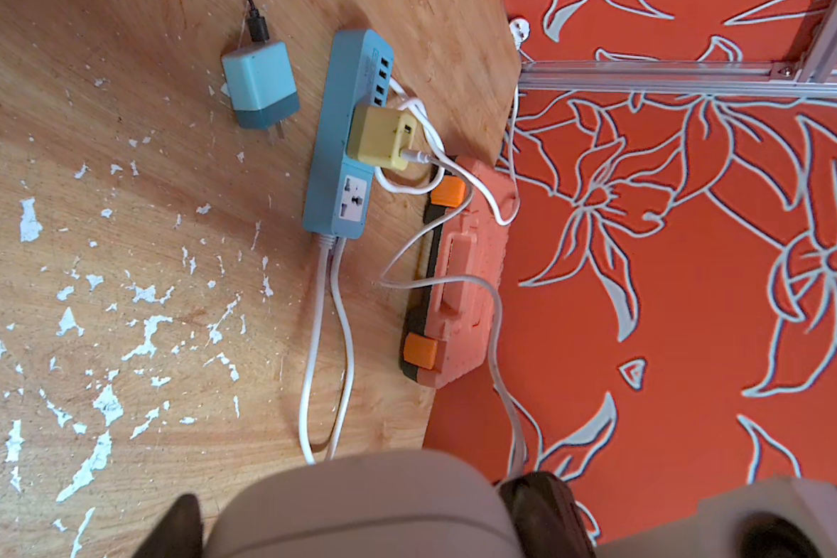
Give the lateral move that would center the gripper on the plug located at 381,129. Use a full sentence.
Measured sideways from the fingers, the position of the plug located at 381,129 is 2.1 cm right.
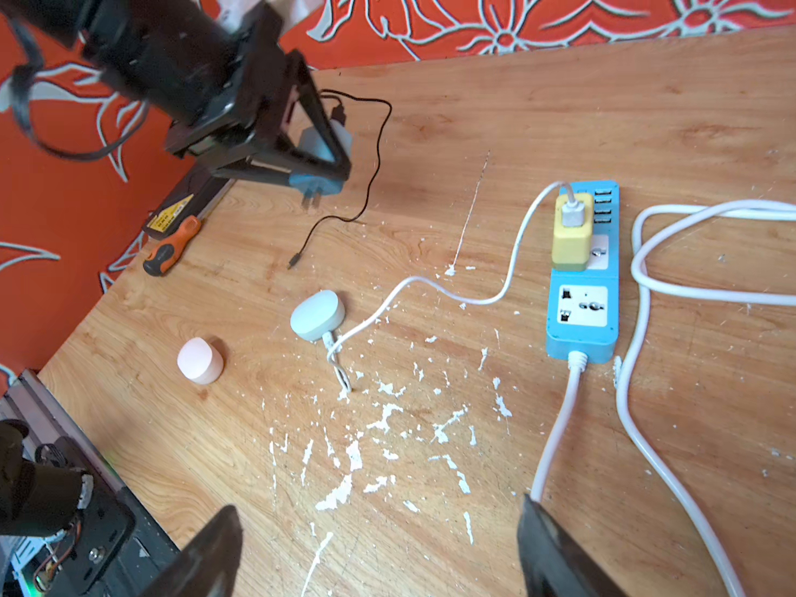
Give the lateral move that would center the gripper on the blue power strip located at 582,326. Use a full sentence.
Measured sideways from the fingers, the position of the blue power strip located at 582,326 is 15.2 cm right.
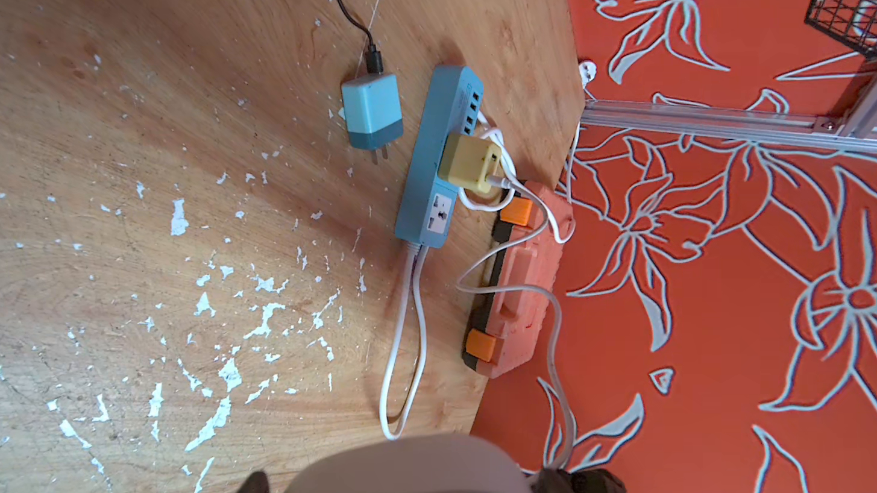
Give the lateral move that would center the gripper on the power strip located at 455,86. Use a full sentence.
Measured sideways from the fingers, the position of the power strip located at 455,86 is 5.1 cm right.
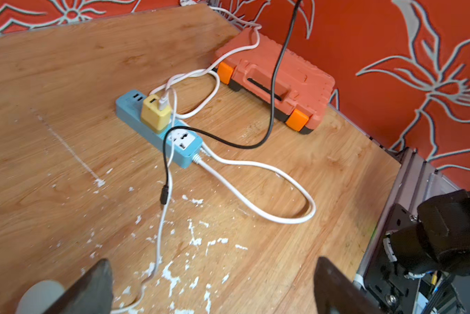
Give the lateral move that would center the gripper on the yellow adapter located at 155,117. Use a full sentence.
Measured sideways from the fingers, the position of the yellow adapter located at 155,117 is 8.3 cm left.
